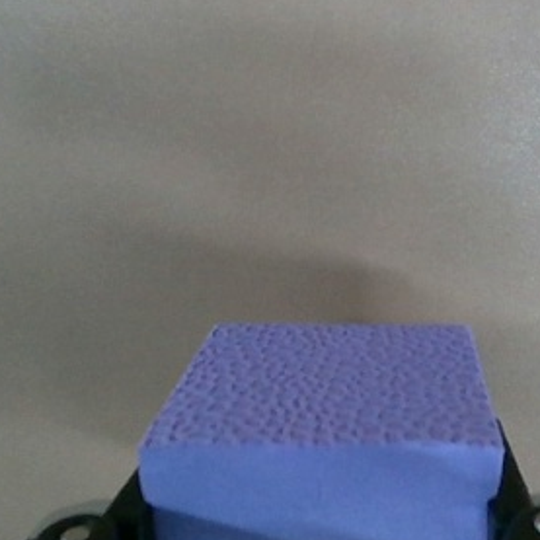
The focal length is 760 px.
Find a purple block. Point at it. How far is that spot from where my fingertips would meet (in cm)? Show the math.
Where the fingertips would meet: pixel (333, 453), depth: about 16.4 cm
Purple block: pixel (324, 459), depth: about 12.2 cm
Forward = object depth - fingertip depth = 12.2 - 16.4 = -4.2 cm
Right of the fingertips: about 0.1 cm
Down from the fingertips: about -1.4 cm
Straight-line distance = sqrt(forward^2 + right^2 + down^2) = sqrt((-4.2)^2 + 0.1^2 + (-1.4)^2) = 4.4 cm
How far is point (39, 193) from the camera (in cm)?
22.4
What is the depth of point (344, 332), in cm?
16.7
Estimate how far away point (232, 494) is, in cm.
12.2
